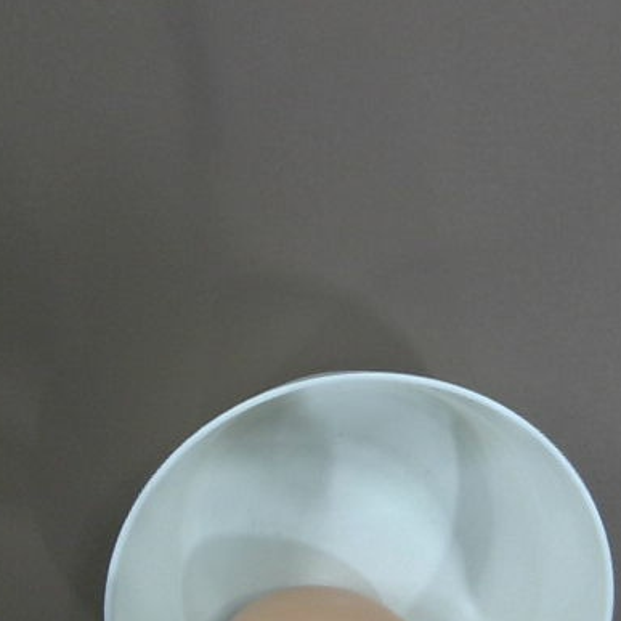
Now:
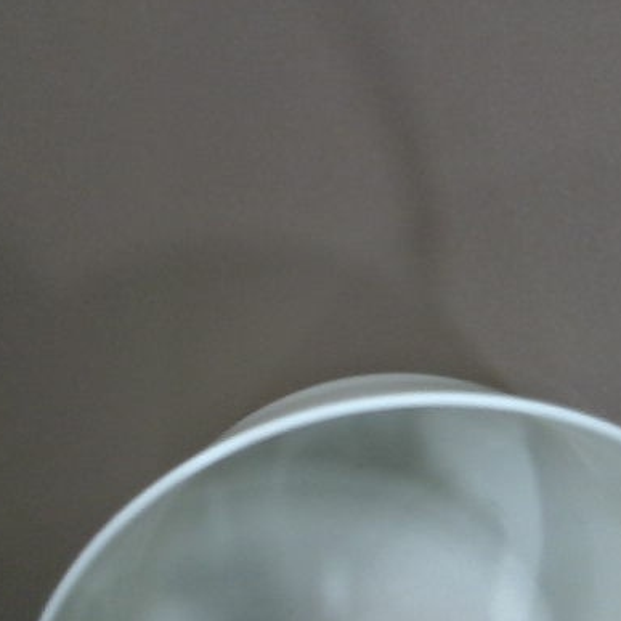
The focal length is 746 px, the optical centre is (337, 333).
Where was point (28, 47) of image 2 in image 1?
[137, 178]
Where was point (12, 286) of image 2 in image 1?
[103, 330]
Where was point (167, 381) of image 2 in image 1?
[201, 403]
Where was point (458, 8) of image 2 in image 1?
[416, 180]
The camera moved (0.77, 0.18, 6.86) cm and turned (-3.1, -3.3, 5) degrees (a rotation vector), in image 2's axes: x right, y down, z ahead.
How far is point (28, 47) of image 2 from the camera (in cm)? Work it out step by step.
Same point in image 1: (137, 178)
Lens distortion: small
Corrected for the turn = (137, 178) rotated by (3.1, 3.3, -5) degrees = (166, 154)
Shift in x = 166 - 28 = 138 px
Pixels from centre = 166 - 337 = -171 px
Depth = (focal length × move right - pixels from centre × move ahead) / shift = (746 × 0.77 - (-171) × 6.86) / 138 = (574.42 - (-1173.06)) / 138 = 1747.48 / 138 = 12.7 cm
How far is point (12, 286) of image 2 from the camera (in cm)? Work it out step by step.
Same point in image 1: (103, 330)
Lens distortion: small
Corrected for the turn = (103, 330) rotated by (3.1, 3.3, -5) degrees = (148, 308)
Shift in x = 148 - 12 = 136 px
Pixels from centre = 148 - 337 = -189 px
Depth = (focal length × move right - pixels from centre × move ahead) / shift = (746 × 0.77 - (-189) × 6.86) / 136 = (574.42 - (-1296.54)) / 136 = 1870.96 / 136 = 13.8 cm
